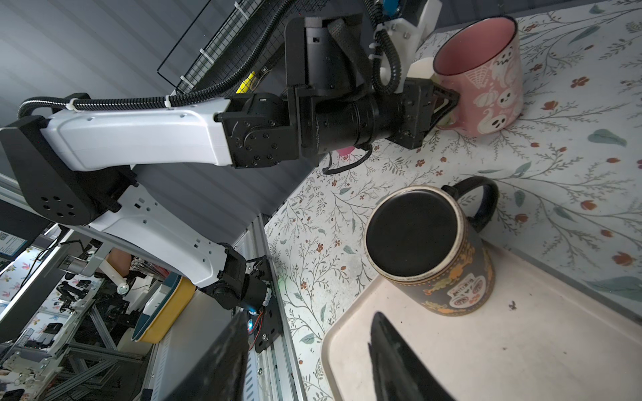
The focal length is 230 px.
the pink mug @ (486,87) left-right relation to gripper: Right
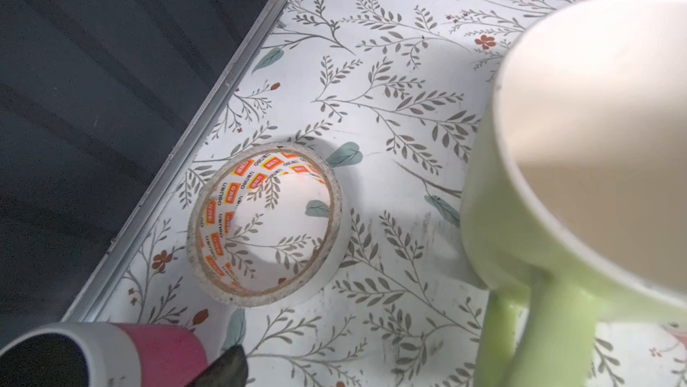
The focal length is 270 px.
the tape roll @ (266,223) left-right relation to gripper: Left
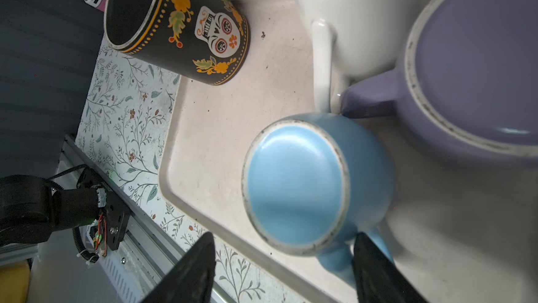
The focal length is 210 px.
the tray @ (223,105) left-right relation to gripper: Left
